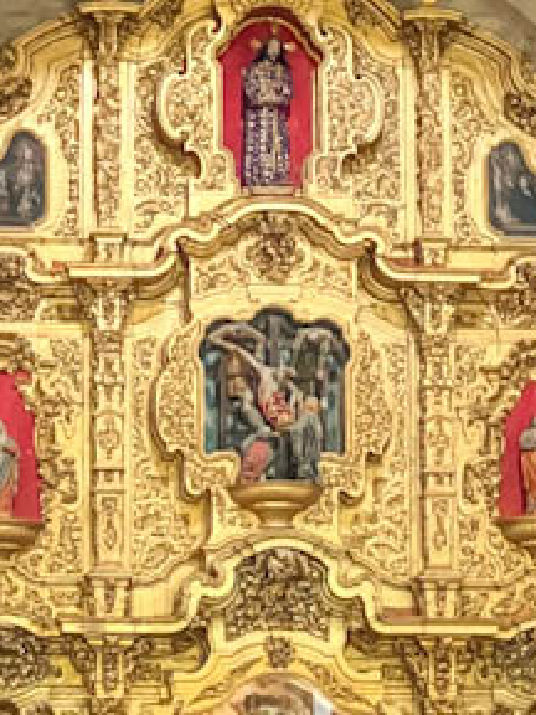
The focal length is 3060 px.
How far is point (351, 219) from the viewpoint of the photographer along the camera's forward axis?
21058 millimetres

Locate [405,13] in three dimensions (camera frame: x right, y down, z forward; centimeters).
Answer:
(95, -237, 2132)

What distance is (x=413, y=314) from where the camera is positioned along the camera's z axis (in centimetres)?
2097

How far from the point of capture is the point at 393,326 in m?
21.0

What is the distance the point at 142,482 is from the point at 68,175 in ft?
7.20

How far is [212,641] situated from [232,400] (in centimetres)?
167

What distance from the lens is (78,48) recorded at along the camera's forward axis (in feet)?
69.6

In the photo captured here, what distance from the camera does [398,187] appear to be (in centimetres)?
2127

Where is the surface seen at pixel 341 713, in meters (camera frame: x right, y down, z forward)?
(0.49, 2.36, 20.26)

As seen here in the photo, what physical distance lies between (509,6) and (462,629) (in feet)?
15.9

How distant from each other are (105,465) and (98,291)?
1181mm

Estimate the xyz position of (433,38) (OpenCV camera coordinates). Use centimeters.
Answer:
(114, -220, 2134)

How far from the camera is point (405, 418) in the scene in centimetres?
2086

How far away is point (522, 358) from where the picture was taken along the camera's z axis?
2108cm

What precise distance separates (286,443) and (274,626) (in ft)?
4.09

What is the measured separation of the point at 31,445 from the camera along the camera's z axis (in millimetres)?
20508

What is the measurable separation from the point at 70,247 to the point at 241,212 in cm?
119

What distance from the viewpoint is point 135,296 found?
20.8m
